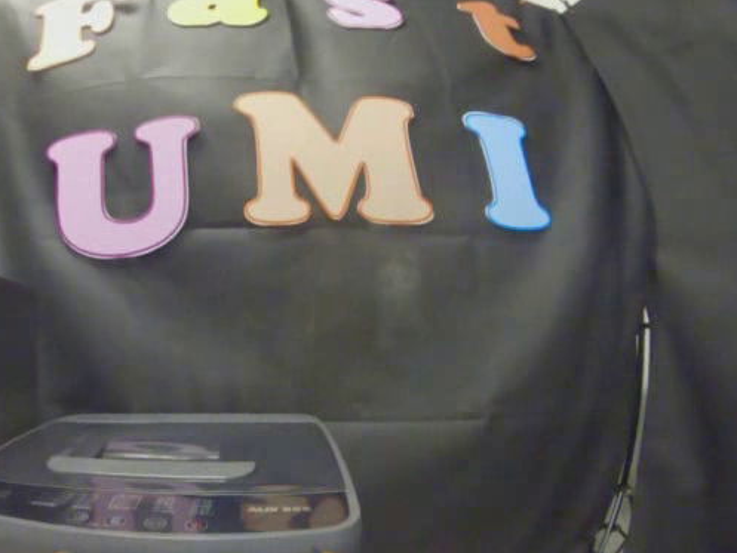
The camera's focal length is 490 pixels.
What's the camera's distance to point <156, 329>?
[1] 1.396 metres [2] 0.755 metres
[2] 0.755 metres
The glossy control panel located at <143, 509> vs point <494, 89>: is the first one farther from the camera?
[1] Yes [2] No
[2] No
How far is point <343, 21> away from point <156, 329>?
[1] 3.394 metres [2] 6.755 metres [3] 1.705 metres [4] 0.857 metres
[4] 0.857 metres
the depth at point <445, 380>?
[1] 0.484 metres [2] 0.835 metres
[2] 0.835 metres
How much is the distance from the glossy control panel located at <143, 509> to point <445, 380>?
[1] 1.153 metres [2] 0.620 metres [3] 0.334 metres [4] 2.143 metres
[2] 0.620 metres
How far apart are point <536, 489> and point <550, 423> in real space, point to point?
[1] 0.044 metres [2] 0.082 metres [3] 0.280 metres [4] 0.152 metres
[4] 0.152 metres
